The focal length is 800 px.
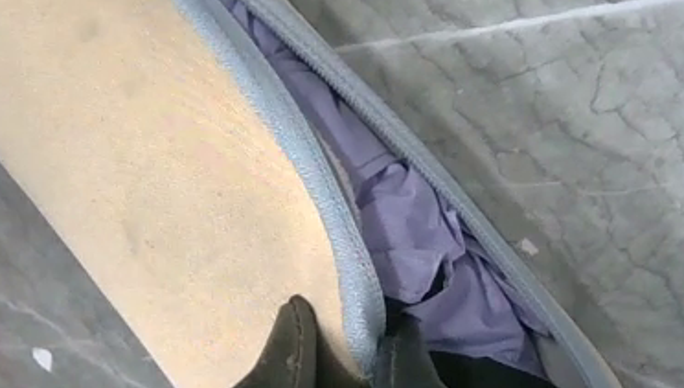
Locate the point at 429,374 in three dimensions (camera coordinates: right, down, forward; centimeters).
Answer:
(1.2, 2.5, 10.7)

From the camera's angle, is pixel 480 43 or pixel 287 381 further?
pixel 480 43

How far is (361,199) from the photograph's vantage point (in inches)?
6.25

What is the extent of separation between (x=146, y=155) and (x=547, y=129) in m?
0.084

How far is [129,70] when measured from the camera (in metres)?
0.161

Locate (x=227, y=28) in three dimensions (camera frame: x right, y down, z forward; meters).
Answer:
(-0.021, -0.031, 0.152)

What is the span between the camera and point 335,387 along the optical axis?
4.06 inches

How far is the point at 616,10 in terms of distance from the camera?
0.158 m

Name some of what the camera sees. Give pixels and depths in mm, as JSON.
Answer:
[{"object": "bunched lilac-fabric umbrella", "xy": [416, 243], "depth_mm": 159}]

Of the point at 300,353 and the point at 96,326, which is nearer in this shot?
the point at 300,353

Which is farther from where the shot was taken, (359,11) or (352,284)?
(359,11)

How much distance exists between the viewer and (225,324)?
0.536ft

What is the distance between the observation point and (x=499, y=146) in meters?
0.177

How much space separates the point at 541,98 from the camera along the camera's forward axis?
170 millimetres

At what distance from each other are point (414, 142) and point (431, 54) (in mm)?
24

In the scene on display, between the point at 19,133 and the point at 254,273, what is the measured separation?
0.223 ft

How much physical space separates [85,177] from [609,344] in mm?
120

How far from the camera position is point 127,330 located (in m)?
0.254
